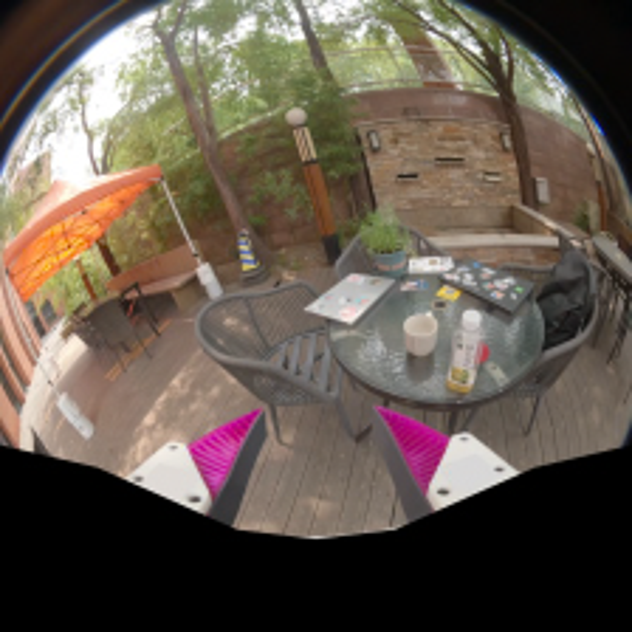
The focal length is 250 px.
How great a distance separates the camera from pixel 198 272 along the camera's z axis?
120.84 inches

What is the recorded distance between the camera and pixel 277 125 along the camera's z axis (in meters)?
2.445

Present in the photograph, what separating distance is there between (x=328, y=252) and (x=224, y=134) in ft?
7.649

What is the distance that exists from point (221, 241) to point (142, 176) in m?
1.686

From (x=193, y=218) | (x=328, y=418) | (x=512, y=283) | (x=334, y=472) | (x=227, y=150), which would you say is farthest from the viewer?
(x=193, y=218)

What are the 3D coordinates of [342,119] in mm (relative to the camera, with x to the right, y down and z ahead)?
(323, -2490, 2394)

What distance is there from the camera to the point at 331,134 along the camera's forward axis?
249.7cm

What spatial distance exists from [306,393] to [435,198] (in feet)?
11.339

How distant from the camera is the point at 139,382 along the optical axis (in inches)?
81.67

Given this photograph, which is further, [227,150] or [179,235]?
[179,235]

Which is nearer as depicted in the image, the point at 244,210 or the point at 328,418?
the point at 328,418

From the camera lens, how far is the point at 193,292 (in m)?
3.335

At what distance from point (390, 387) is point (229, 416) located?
134.3 cm

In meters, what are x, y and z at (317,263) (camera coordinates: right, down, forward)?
(-0.003, -0.768, 3.675)

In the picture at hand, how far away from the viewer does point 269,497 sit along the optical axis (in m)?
0.995

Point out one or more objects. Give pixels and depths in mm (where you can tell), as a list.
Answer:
- wooden deck [311, 466]: 1124 mm
- potted plant [382, 238]: 939 mm
- white cup [421, 334]
- orange patio umbrella [80, 221]
- stone wall [438, 156]: 2680 mm
- round glass table [382, 354]

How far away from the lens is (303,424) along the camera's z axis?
1.389m

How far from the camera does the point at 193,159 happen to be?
104.95 inches
